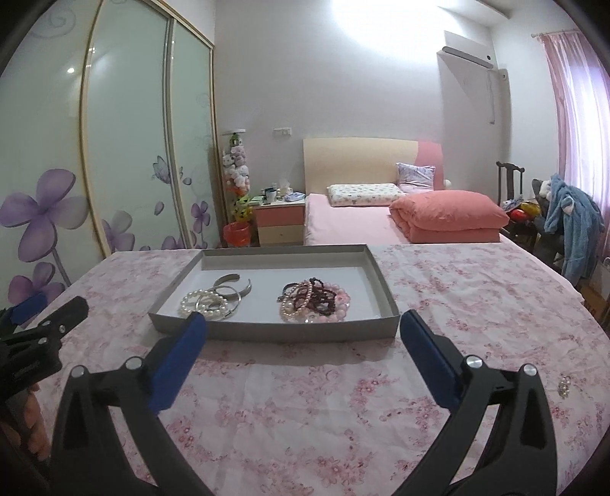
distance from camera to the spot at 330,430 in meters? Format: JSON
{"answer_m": 0.159}
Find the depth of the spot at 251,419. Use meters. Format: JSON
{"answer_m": 0.171}
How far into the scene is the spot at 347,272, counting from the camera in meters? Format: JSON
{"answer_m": 0.407}
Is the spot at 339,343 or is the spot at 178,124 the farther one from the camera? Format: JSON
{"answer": "spot at 178,124"}
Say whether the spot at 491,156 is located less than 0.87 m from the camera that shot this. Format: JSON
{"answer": false}
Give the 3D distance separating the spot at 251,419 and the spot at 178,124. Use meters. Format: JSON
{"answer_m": 1.903}
